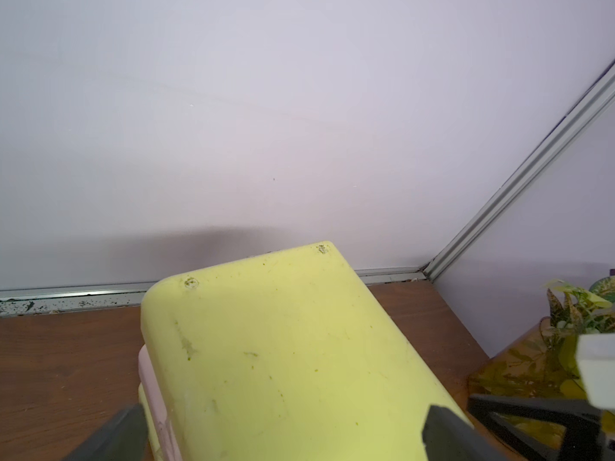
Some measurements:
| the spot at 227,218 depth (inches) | 17.1 |
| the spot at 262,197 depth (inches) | 17.0 |
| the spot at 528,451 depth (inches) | 9.0 |
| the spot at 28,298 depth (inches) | 14.3 |
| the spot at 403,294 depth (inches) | 26.8 |
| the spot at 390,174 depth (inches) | 19.9 |
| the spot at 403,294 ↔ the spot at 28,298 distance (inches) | 27.0 |
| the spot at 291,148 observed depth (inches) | 15.6 |
